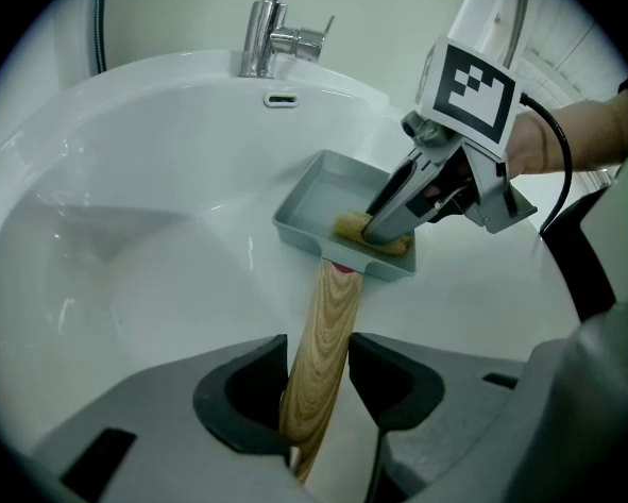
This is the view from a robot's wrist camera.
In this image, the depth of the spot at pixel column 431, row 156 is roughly 9.8 cm.
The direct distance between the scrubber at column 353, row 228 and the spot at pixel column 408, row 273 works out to 7.8 cm.
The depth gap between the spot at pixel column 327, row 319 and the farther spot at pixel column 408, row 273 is 5.3 cm.
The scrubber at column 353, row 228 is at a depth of 17.4 cm.
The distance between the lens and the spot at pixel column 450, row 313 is 17.7 cm.
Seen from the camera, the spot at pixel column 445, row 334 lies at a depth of 16.0 cm.
